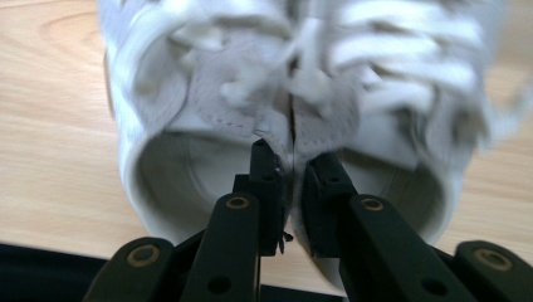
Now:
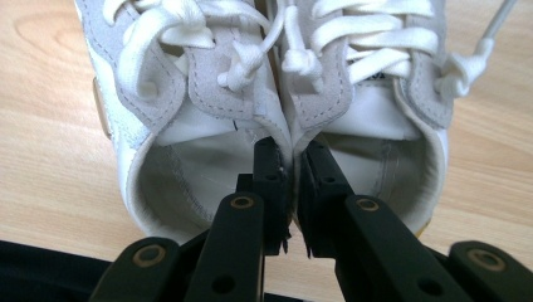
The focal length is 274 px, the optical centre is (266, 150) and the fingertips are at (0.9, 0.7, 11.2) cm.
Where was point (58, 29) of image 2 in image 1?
[88, 32]
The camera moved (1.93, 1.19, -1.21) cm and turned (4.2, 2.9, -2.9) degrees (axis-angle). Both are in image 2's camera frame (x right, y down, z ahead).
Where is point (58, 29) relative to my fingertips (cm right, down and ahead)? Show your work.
Same point in image 1: (88, 32)
Lens distortion: small
Corrected for the turn = (88, 32) rotated by (-4.2, -2.9, 2.9) degrees = (79, 42)
Parallax in x = 79 - 58 = 21 px
Pixels from centre = 79 - 266 = -187 px
Depth = (focal length * move right - pixels from centre * move ahead) / parallax = (274 * 1.93 - (-187) * (-1.21)) / 21 = (528.82 - 226.27) / 21 = 302.55 / 21 = 14.4 cm
Right of the camera = (x - centre x) * depth / focal length = (58 - 266) * 14.4 / 274 = -10.9 cm
Down from the camera = (y - centre y) * depth / focal length = (29 - 150) * 14.4 / 274 = -6.4 cm
Offset = (right, down, depth) - fingertips = (-10.9, -6.4, 14.4) - (0.9, 0.7, 11.2) = (-11.8, -7.1, 3.2) cm
If I closed now, would that point be between the fingertips? no
